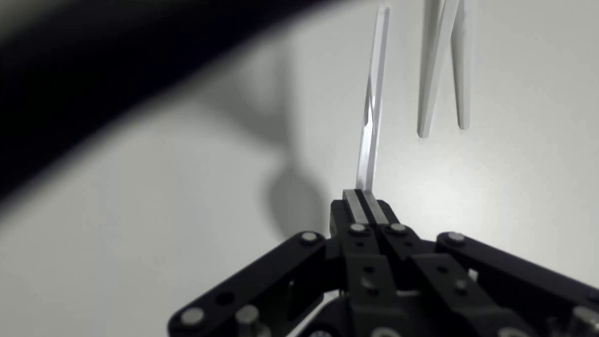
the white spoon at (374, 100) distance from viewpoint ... 20.0 centimeters
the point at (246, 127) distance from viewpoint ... 19.5 centimeters
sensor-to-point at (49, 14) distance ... 16.2 centimeters
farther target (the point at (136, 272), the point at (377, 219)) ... the point at (136, 272)
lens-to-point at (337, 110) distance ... 19.9 centimeters
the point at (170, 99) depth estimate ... 18.4 centimeters
